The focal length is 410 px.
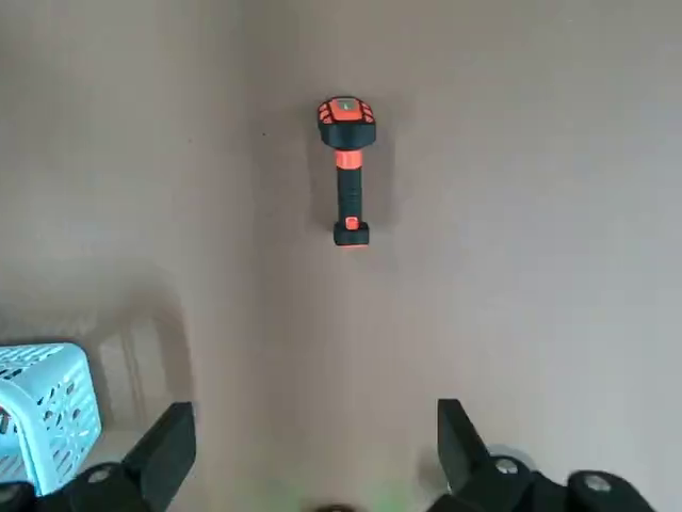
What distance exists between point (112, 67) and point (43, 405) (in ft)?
1.446

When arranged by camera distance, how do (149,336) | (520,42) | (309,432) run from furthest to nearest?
1. (309,432)
2. (149,336)
3. (520,42)

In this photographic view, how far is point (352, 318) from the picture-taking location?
64.0cm

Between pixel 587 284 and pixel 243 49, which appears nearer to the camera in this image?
pixel 243 49

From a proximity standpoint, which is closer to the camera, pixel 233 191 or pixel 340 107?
pixel 340 107

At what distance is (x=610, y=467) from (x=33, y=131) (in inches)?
41.93

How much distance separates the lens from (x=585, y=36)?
1.820 feet

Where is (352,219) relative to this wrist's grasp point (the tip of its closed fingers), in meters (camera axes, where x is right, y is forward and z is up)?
(0.021, 0.377, 0.104)

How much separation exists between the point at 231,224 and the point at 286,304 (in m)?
0.144

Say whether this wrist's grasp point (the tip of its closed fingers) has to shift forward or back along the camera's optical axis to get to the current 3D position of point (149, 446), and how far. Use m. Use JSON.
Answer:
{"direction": "back", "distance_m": 0.042}

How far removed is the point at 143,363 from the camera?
0.641m

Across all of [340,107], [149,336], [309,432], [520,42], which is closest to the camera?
[340,107]

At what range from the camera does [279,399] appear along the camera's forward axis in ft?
2.191

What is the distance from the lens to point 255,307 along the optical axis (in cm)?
62.8

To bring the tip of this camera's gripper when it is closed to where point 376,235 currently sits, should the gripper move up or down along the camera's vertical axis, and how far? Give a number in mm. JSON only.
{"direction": "up", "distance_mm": 88}

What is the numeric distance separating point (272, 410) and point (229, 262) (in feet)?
0.835

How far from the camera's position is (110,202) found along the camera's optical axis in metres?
0.579

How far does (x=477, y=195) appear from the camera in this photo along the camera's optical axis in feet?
1.974

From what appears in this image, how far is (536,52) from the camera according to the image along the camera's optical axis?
55.6 cm

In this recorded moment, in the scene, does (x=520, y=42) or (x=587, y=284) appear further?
(x=587, y=284)

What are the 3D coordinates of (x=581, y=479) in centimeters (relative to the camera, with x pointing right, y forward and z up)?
(5.3, 9.1, -5.0)

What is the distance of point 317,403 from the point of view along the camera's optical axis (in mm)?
673

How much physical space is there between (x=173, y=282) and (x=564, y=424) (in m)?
0.689

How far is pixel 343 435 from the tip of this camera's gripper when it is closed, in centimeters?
58.8

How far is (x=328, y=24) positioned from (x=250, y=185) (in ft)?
0.774

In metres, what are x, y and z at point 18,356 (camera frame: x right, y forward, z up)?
(-0.454, 0.574, -0.139)

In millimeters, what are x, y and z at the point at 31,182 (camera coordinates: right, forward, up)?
(-431, 568, 104)
